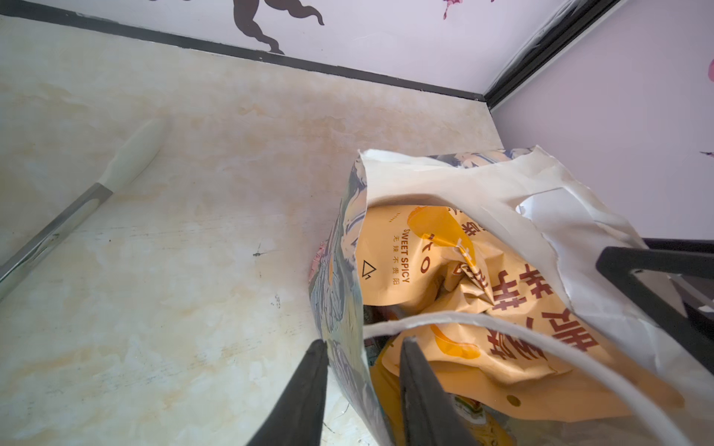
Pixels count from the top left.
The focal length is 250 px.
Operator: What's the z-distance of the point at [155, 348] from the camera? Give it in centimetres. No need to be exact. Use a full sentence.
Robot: The distance between the lens and the point at [155, 348] is 24cm.
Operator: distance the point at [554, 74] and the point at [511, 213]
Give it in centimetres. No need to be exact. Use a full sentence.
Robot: Taking depth into account, the point at [554, 74] and the point at [511, 213] are 56cm apart.
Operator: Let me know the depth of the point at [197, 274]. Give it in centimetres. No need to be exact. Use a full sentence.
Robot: Along the camera's viewing axis, the point at [197, 274] is 27cm out.
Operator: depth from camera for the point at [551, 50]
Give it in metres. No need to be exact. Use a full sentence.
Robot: In this image, the depth of the point at [551, 50] is roughly 0.55m.
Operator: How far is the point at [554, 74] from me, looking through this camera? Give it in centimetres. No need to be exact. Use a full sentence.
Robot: The point at [554, 74] has a depth from the camera of 56cm.
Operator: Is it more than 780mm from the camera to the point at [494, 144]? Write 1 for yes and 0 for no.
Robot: 0
